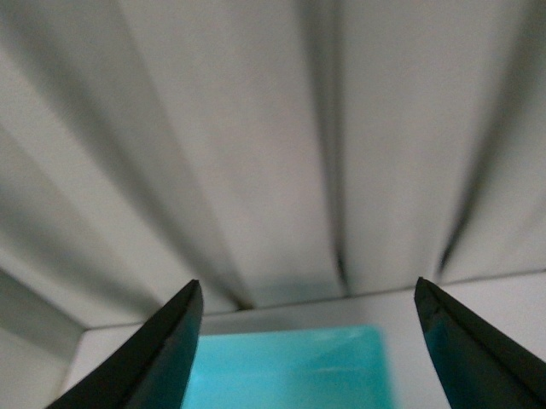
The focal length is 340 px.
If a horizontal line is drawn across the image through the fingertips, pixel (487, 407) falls below it.
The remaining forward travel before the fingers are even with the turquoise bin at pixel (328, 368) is 6.3 inches.
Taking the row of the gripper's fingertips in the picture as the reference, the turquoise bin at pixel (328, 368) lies below it.
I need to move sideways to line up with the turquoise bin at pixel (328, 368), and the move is 2.1 inches to the right.
